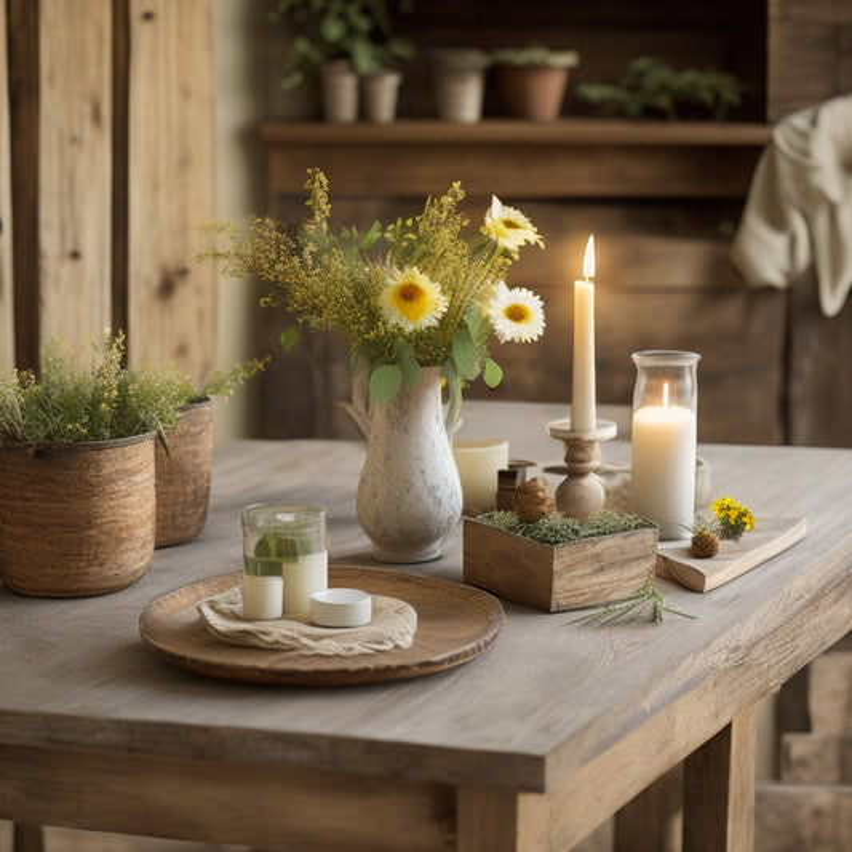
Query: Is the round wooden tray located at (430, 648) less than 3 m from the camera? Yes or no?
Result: Yes
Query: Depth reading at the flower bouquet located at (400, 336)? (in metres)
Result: 2.1 m
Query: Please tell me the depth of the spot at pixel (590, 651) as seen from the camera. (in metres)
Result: 1.9 m
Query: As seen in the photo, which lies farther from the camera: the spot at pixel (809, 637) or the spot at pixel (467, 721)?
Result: The spot at pixel (809, 637)
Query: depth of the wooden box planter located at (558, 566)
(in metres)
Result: 2.0 m
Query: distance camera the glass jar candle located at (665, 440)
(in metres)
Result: 2.2 m
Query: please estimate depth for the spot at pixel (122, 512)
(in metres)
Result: 2.0 m
